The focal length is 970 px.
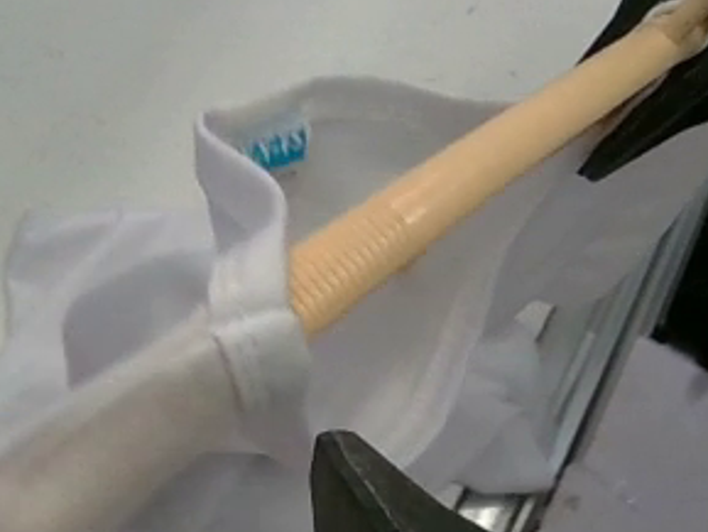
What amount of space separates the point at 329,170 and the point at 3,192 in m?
0.353

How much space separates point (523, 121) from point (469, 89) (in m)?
0.453

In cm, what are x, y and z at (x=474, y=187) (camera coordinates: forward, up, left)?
(18.7, 1.4, -2.1)

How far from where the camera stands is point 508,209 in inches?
9.63

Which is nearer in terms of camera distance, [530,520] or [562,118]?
[562,118]

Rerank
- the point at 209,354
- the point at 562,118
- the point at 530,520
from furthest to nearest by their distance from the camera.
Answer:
the point at 530,520 > the point at 562,118 > the point at 209,354

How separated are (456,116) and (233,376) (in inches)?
4.38

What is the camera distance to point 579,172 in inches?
10.23

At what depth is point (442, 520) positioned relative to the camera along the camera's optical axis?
104mm

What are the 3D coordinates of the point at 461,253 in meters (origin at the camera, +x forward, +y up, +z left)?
(0.240, 0.003, -0.025)

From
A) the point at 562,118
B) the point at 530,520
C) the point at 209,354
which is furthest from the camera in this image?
the point at 530,520

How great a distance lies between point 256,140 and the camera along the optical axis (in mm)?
229

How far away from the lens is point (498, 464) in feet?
1.737

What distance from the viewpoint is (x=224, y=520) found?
1.570 ft

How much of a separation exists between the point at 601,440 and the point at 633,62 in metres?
0.364

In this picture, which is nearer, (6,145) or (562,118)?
(562,118)

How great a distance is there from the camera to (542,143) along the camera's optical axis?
0.200m

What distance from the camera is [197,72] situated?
1.987 ft

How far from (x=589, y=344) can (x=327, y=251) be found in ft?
1.414

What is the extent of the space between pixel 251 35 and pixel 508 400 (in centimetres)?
27.9

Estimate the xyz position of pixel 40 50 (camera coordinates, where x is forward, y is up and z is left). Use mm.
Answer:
(588, 136, 195)

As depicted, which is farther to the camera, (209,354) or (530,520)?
(530,520)

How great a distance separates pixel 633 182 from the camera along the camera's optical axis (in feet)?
0.967
